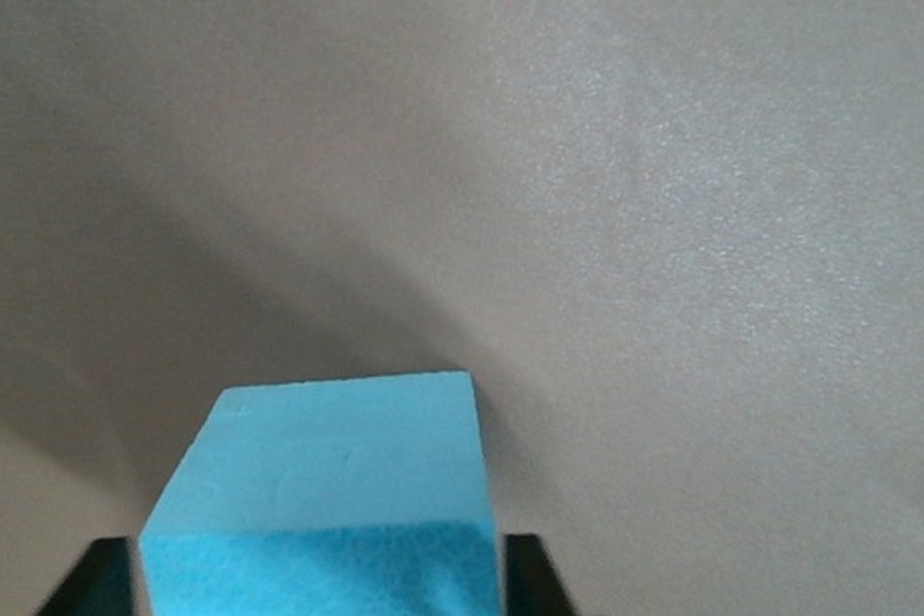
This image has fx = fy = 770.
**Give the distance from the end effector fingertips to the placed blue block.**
4.6 centimetres

